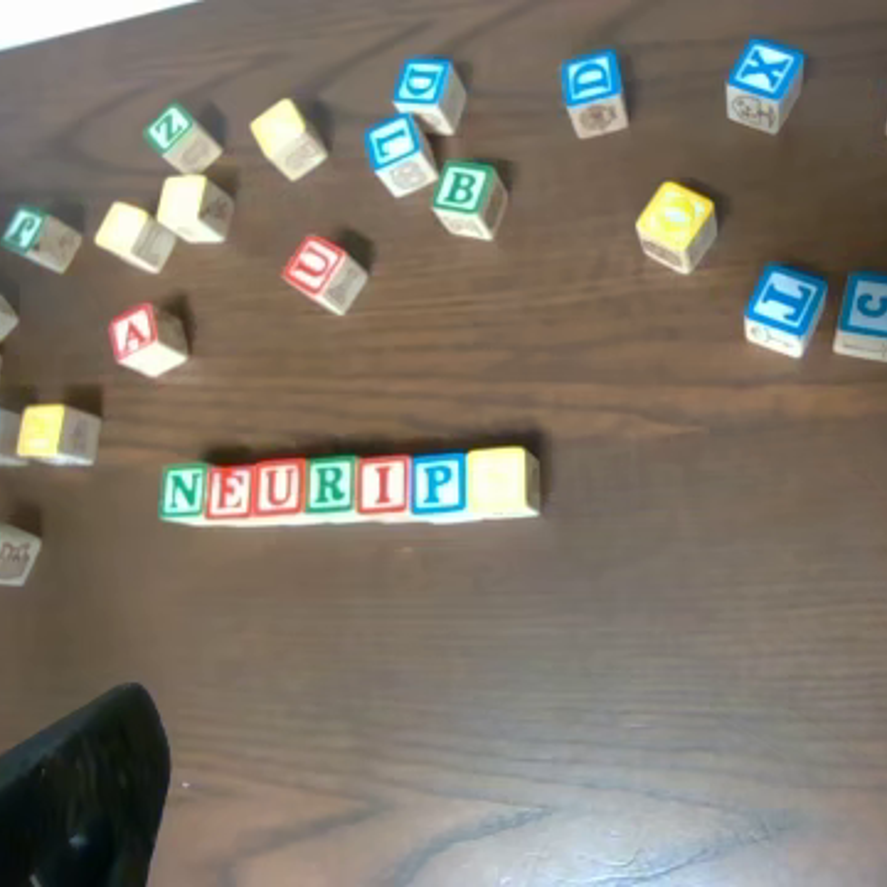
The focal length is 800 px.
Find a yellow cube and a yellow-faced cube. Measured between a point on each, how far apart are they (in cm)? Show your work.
Yellow cube: pixel (498, 469), depth ≈ 39.3 cm
Yellow-faced cube: pixel (676, 225), depth ≈ 39.9 cm
Gap in the image plane ≈ 15.0 cm
Depth gap = 39.9 − 39.3 = 0.6 cm
Distance = √(gap in the image plane² + depth gap²) = √(15.0² + 0.6²) = 15.0 cm
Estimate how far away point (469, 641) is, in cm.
40.8
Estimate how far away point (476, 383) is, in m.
0.442
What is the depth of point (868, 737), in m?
0.351
